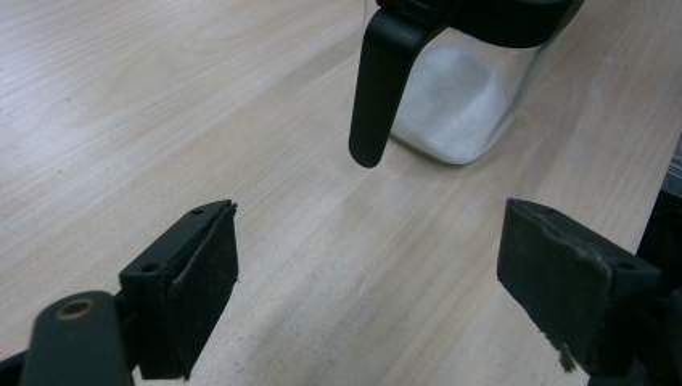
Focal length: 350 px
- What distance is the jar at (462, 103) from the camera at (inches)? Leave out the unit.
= 5.7
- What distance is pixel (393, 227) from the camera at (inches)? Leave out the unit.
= 5.9
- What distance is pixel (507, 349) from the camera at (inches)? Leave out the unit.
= 4.9
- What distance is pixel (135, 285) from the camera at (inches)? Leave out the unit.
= 2.5
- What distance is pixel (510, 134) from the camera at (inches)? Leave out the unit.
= 7.2
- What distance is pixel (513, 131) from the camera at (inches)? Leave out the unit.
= 7.3
